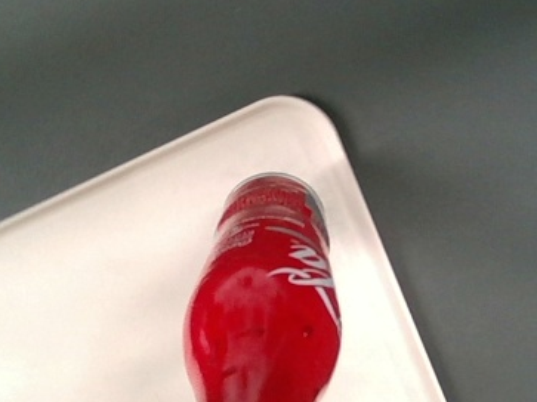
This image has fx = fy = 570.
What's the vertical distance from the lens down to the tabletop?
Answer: 34.9 centimeters
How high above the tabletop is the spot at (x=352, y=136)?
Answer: 0.0 centimeters
